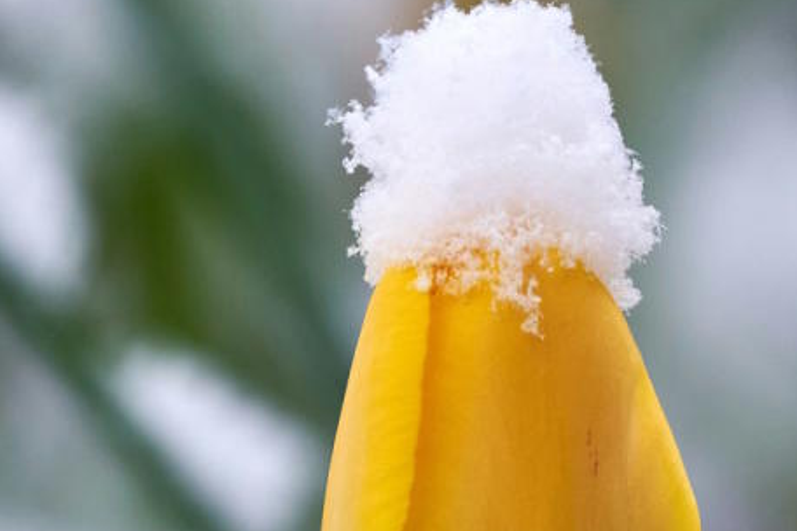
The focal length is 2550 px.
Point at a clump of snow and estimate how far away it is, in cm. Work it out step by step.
Position in the image: (493, 158)
Endpoints: (385, 39), (633, 304)
Span in the image = sqrt((633 - 385)^2 + (304 - 39)^2) = 363 px
True span: about 4.5 cm
Depth = focal length * true span / span in the image = 2550 * 4.5 / 363 = 31.6 cm
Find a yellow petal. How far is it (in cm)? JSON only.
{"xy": [539, 496], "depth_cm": 30.8}
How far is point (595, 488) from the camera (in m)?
0.308
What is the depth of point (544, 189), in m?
0.311
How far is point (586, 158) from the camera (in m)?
0.315
